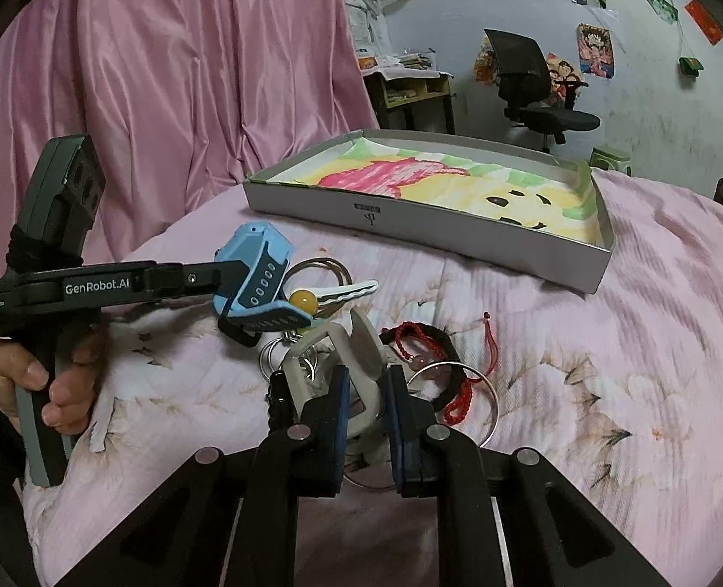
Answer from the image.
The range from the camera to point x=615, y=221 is 8.4 inches.
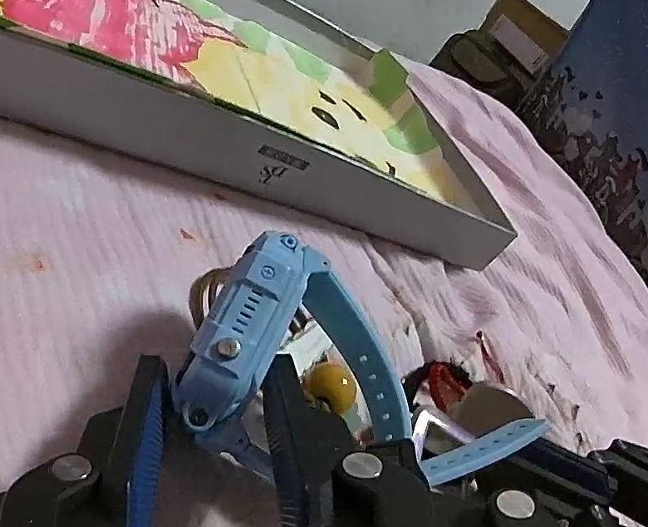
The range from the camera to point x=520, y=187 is 18.1 inches.
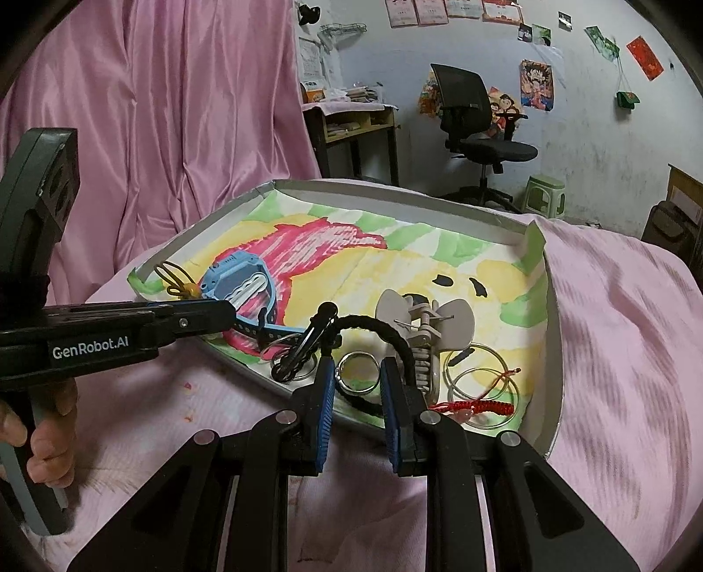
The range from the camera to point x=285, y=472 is 2.4 inches.
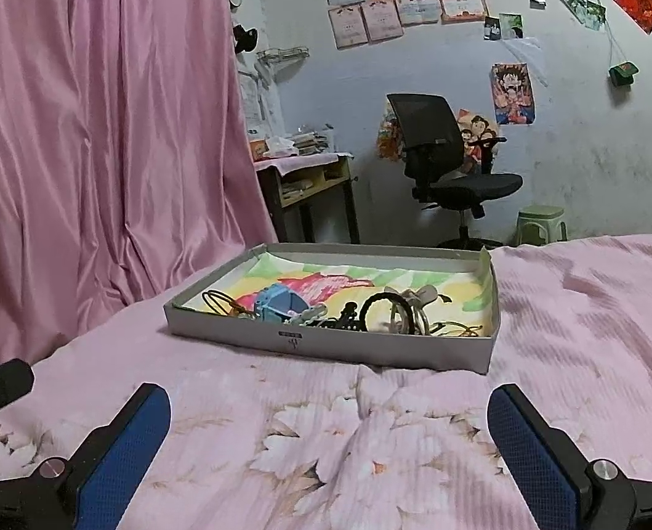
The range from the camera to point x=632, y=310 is 11.0 inches.
